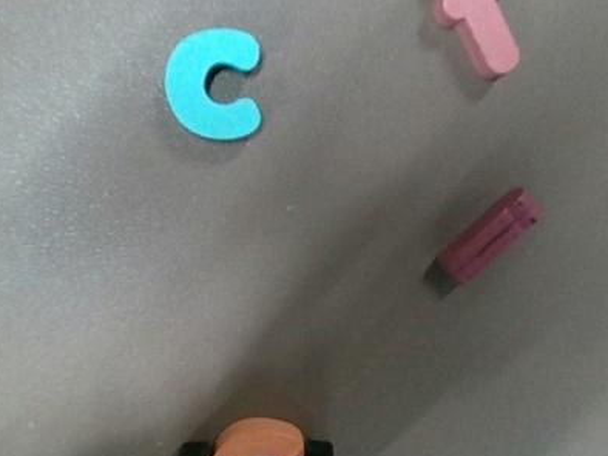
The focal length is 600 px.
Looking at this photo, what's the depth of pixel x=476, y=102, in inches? about 6.0in
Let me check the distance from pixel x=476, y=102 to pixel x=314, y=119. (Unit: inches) about 1.6in
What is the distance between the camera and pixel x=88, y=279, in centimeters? about 14.3cm
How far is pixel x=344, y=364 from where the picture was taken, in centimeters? about 15.5cm
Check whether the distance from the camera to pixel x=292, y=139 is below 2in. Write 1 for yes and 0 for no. 0
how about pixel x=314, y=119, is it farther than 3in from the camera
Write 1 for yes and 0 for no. 1
